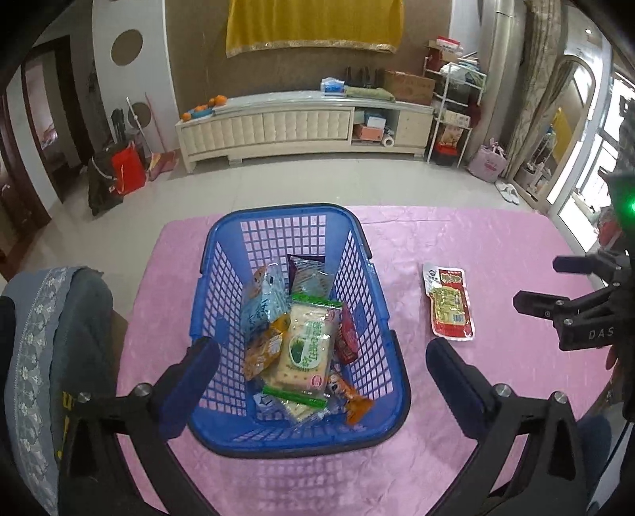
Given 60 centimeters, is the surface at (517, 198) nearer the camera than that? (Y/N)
N
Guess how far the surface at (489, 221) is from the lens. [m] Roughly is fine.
0.49 meters
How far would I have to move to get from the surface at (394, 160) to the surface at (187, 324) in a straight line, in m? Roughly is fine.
1.60 meters
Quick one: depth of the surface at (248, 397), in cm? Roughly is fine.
25 centimeters
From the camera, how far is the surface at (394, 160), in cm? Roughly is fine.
151 centimeters
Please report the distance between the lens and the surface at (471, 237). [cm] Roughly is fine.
45 centimeters
